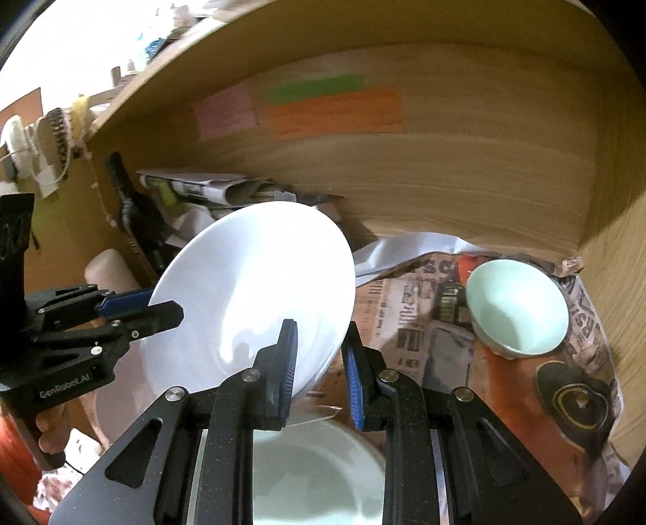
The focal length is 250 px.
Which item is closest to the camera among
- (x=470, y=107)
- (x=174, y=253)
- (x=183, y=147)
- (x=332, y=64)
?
(x=470, y=107)

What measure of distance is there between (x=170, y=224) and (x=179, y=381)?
274 mm

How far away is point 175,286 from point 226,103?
0.365 m

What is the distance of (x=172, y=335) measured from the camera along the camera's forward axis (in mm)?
150

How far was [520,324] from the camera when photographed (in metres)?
0.235

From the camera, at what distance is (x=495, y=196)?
27.8cm

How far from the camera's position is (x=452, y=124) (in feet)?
0.821

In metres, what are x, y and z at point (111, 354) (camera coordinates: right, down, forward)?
(-0.107, 0.045, 0.091)

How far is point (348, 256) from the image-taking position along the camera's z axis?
0.382 ft

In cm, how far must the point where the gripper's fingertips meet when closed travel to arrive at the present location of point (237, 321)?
6.7

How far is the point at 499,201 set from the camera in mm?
279

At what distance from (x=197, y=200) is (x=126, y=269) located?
0.574ft

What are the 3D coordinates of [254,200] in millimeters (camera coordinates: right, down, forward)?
(-94, -102, 365)

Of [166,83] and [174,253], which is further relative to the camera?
[174,253]

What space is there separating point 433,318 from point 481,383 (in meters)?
0.107

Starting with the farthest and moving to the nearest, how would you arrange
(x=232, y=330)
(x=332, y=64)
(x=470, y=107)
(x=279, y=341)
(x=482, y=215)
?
(x=482, y=215) > (x=332, y=64) > (x=470, y=107) > (x=232, y=330) > (x=279, y=341)

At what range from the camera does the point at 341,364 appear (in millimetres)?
261

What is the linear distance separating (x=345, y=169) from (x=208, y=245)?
10.33 inches

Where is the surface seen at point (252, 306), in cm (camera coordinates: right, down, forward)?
(-4.5, 2.7, 16.8)

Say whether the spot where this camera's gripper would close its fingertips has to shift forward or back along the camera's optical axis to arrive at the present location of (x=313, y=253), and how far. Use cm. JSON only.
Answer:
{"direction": "forward", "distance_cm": 1.9}

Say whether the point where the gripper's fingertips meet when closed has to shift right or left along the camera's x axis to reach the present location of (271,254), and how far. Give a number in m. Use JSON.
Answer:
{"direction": "left", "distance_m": 0.031}

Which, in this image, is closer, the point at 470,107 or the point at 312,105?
the point at 470,107

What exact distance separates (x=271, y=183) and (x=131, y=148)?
12.03 inches

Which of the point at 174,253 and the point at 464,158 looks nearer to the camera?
the point at 464,158

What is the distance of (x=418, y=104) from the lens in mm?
253

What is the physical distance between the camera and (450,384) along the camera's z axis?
8.27 inches

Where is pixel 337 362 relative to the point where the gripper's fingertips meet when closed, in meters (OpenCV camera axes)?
(0.022, 0.069, 0.135)
